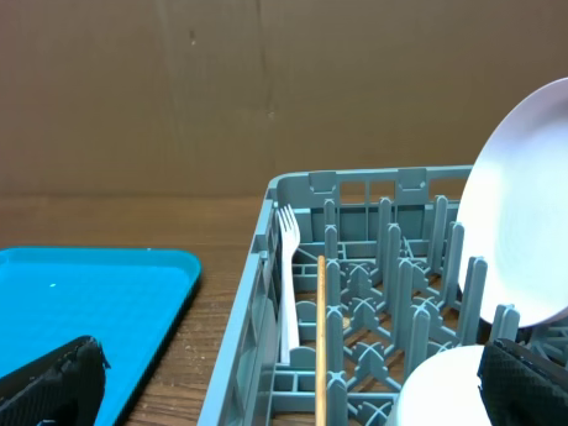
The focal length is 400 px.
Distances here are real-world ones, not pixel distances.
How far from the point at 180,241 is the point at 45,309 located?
17.4cm

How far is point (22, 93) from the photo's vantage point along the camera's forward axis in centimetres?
64.8

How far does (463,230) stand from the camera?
0.33m

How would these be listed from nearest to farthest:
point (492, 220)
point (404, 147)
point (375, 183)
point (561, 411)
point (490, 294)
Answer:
point (561, 411) → point (490, 294) → point (492, 220) → point (375, 183) → point (404, 147)

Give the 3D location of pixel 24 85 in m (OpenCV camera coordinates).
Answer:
(-0.415, -0.203, 0.642)

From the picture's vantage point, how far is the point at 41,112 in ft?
2.16

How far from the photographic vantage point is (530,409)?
0.08m

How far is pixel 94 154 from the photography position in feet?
2.21

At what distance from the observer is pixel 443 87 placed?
20.94 inches

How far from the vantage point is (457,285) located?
351mm

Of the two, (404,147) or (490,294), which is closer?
(490,294)

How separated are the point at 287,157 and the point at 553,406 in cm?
55.9

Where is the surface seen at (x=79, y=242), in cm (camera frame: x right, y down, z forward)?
(-28.1, 4.1, 55.5)

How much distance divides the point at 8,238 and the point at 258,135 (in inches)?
15.54

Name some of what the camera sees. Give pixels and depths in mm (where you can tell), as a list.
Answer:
- stick (321, 337)
- plate (559, 203): 287 mm
- fork (289, 282): 357 mm
- rack (269, 299)

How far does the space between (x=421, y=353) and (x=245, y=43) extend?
463 mm

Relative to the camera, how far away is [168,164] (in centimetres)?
65.6

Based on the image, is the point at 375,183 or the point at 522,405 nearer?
the point at 522,405
